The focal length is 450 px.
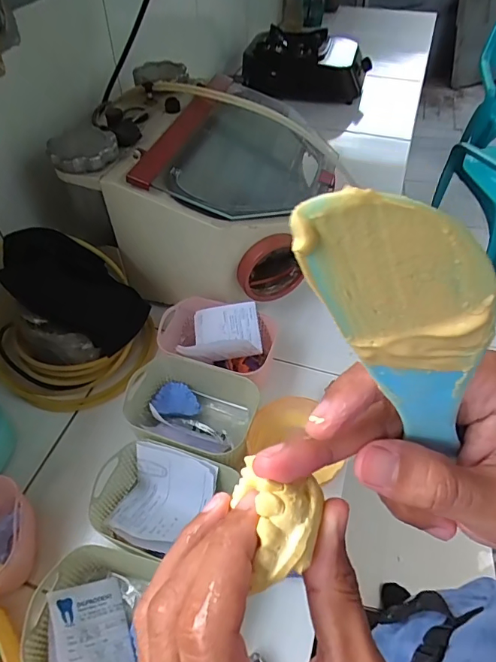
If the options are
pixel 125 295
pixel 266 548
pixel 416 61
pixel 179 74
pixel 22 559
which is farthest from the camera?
pixel 416 61

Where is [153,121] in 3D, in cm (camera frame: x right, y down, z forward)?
(-15.5, -34.5, 73.3)

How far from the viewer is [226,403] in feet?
2.13

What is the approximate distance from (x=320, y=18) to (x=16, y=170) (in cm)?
162.4

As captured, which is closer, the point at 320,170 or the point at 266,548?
the point at 266,548

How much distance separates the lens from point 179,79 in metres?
0.80

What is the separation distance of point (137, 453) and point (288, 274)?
385 millimetres

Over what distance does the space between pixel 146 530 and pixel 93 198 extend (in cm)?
46.6

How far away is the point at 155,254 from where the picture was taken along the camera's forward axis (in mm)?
700

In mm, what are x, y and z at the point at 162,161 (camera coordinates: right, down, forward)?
(-124, -244, 645)

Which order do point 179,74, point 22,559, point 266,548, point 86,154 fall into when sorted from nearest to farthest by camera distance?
point 266,548 → point 22,559 → point 86,154 → point 179,74

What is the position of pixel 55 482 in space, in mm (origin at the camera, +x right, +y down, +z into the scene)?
(-275, 217, 637)

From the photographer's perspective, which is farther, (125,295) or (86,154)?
(125,295)

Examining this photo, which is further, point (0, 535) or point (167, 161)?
point (167, 161)

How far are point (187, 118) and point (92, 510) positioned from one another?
0.61m

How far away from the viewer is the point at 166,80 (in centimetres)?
78.0

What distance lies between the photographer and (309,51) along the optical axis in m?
1.28

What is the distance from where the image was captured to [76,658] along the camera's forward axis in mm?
425

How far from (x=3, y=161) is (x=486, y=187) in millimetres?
1821

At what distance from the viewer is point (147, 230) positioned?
667mm

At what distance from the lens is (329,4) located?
1.79 meters

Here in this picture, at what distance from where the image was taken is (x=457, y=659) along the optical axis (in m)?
0.32

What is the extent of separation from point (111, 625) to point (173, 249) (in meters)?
0.48
